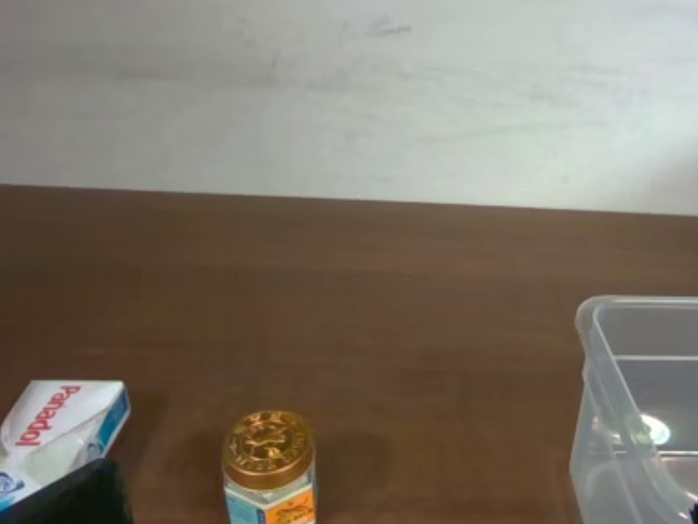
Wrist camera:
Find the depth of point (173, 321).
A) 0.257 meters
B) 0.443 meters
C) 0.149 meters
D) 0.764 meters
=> B
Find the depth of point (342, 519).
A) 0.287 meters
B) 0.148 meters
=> A
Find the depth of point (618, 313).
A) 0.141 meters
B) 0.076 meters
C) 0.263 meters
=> C
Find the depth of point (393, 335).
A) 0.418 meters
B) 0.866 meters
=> A
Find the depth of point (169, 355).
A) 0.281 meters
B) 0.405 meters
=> B
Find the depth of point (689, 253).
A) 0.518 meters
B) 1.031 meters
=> A
